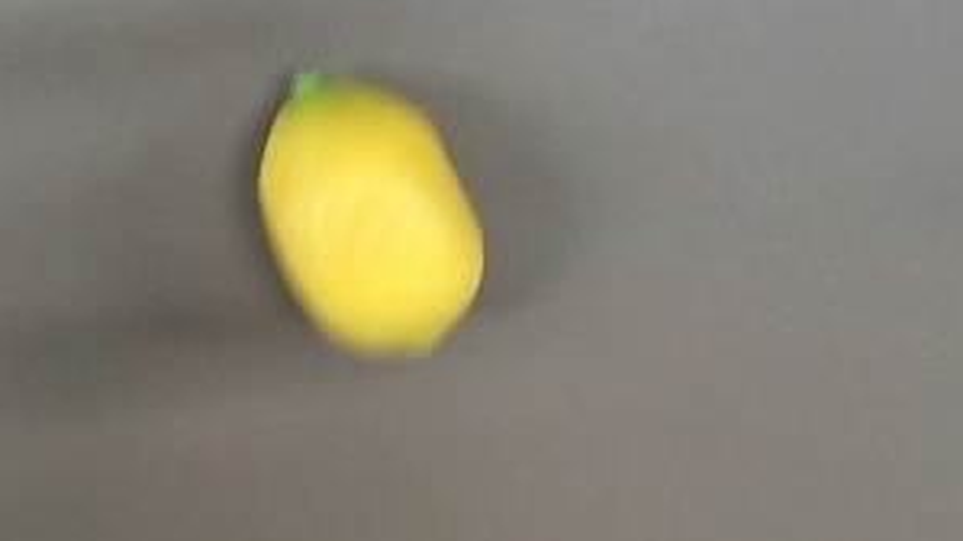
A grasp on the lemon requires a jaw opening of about 6 cm.
